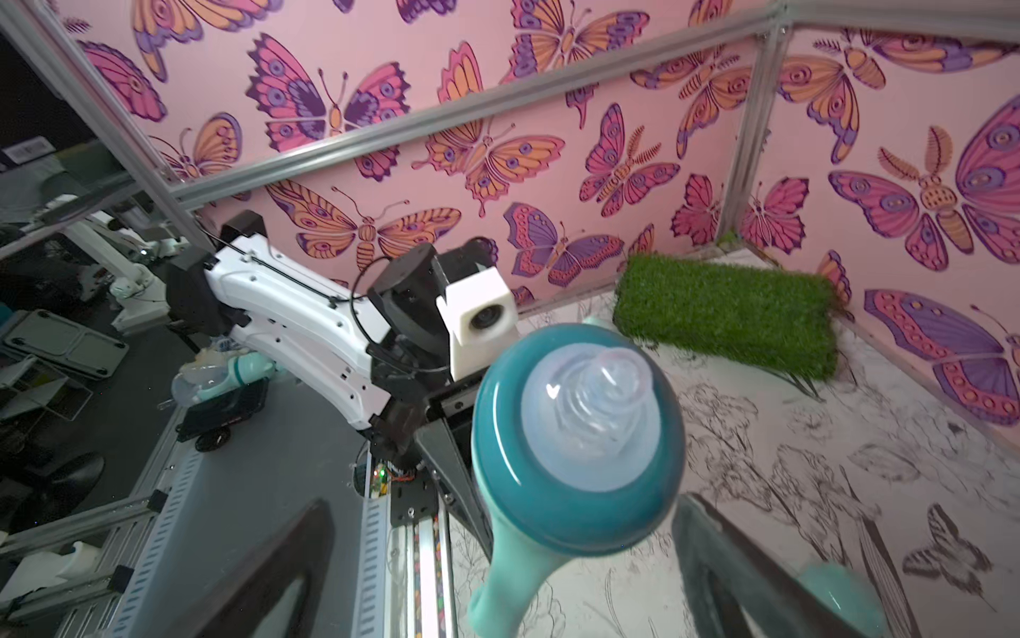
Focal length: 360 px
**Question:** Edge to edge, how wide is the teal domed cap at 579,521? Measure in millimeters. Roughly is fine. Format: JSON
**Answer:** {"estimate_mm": 61}

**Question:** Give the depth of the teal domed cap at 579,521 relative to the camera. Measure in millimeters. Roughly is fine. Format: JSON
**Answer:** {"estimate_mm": 93}

